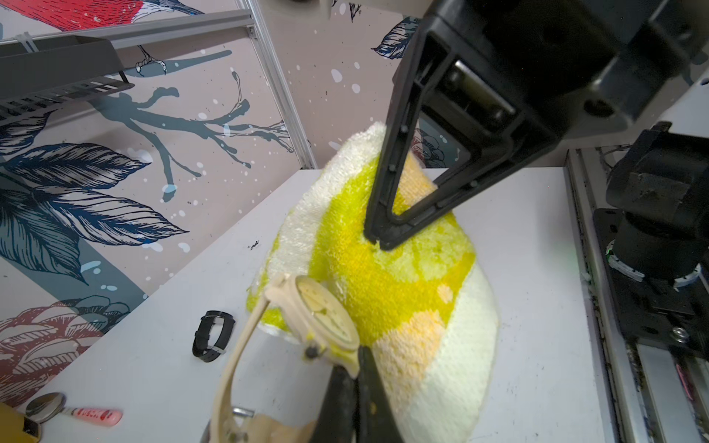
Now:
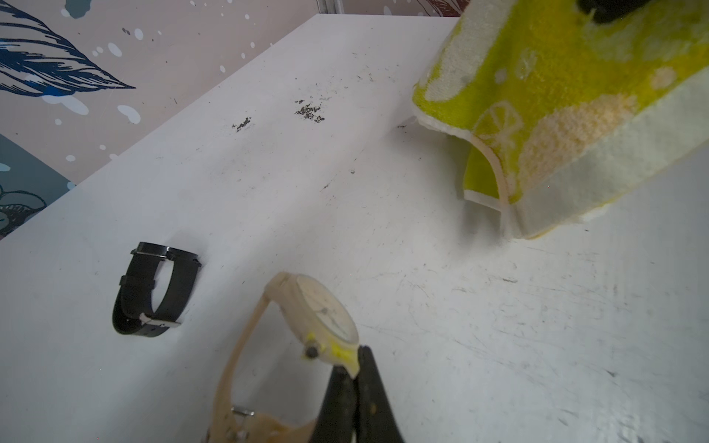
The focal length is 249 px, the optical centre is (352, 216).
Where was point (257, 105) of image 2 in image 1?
[263, 232]
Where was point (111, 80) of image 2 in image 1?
[177, 229]
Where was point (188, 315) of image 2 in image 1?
[228, 346]
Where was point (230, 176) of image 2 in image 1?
[248, 275]
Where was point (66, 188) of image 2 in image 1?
[143, 298]
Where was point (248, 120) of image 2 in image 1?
[257, 242]
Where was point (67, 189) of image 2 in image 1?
[143, 299]
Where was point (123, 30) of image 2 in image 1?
[188, 202]
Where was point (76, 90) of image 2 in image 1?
[159, 238]
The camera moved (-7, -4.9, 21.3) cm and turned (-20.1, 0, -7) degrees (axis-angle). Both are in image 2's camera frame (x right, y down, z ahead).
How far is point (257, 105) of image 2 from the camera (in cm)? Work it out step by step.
Match in image 1: (263, 232)
Lens distortion: small, but non-square pixels can throw off triangulation
Depth ≈ 35.3 cm
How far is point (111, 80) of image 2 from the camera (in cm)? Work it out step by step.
Match in image 1: (177, 229)
Lens distortion: small, but non-square pixels can throw off triangulation
Depth ≈ 34.3 cm
